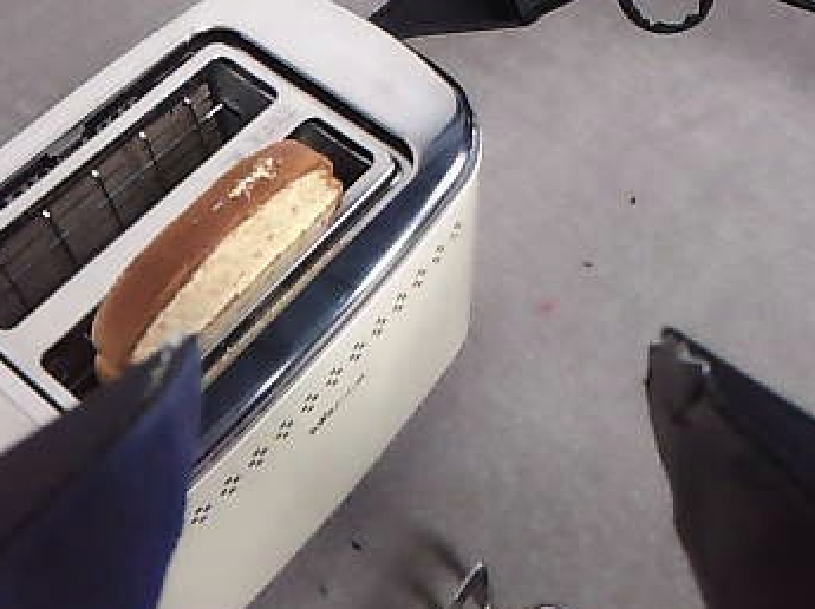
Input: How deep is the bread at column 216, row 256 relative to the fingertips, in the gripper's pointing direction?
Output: About 20 cm.
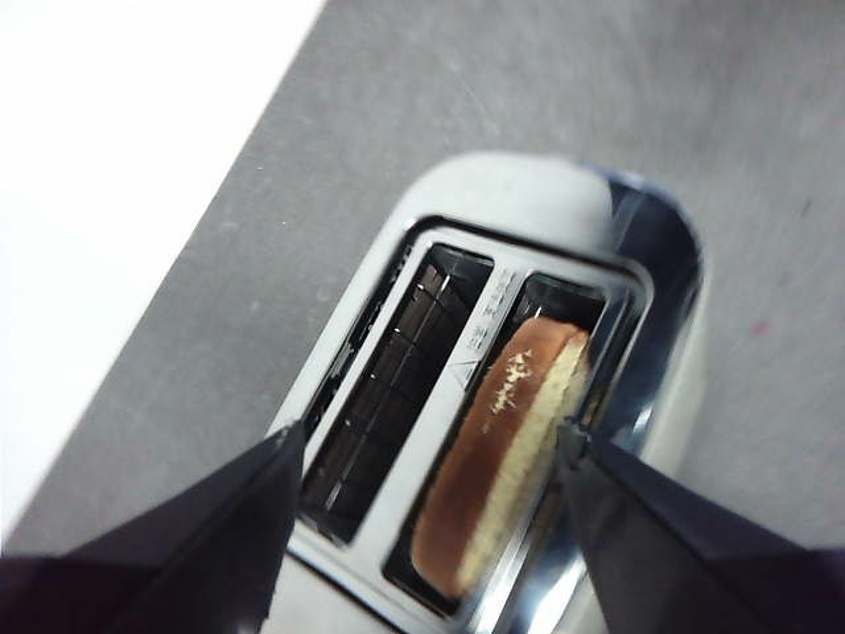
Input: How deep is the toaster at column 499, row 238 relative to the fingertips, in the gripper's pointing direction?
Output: About 16 cm.
